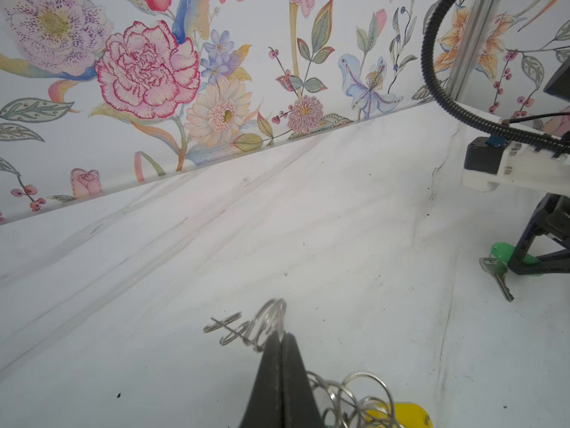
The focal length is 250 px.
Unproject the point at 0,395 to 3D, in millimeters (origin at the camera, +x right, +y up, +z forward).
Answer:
(-256, -153, 221)

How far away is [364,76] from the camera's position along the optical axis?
572 millimetres

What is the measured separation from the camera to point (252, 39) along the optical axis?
0.431 metres

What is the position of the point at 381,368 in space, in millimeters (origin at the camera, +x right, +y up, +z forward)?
(87, -129, 225)

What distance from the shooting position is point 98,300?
0.932 feet

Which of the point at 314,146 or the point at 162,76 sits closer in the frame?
the point at 162,76

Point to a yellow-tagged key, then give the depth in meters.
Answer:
(406, 415), 0.197 meters

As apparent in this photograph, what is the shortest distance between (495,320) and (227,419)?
267 millimetres

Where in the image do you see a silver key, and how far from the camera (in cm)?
(496,276), 28.5 cm

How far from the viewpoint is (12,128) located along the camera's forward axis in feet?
1.184

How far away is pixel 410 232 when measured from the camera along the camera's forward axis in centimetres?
33.7

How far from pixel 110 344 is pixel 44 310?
10.3 cm

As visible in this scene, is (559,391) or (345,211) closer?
(559,391)

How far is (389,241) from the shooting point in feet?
1.072

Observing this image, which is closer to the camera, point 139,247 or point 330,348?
point 330,348

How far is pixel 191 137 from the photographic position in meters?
0.481

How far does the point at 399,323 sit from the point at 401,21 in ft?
1.924

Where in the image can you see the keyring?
[352, 396]

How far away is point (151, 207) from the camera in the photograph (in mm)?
399

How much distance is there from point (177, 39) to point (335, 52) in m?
0.308
